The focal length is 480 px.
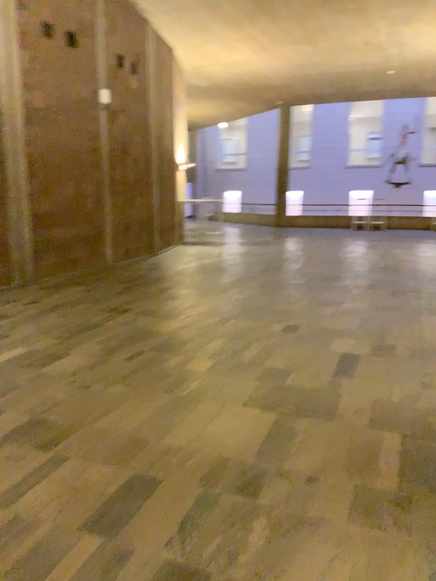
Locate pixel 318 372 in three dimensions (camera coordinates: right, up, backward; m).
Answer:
(0.77, -0.67, -3.70)

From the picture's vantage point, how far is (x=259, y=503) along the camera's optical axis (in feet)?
7.00

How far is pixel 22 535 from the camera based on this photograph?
194 centimetres

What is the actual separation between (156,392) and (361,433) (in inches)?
53.1

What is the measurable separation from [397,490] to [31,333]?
3524 millimetres

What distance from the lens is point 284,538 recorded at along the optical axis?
6.31 ft

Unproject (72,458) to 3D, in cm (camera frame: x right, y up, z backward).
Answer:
(-74, -89, -248)

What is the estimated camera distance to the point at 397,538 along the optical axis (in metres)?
1.93

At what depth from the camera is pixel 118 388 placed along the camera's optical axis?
11.0 feet

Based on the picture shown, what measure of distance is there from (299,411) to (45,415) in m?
1.57

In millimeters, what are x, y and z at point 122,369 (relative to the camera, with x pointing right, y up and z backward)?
(-722, -657, -3695)

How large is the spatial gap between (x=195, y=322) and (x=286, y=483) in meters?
2.78

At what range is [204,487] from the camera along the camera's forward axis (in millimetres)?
2252

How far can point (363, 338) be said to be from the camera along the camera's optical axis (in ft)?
14.8

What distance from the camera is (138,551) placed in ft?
6.08

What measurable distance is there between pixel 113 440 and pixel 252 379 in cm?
123

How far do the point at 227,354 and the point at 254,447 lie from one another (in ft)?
4.96

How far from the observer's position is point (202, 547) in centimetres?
188
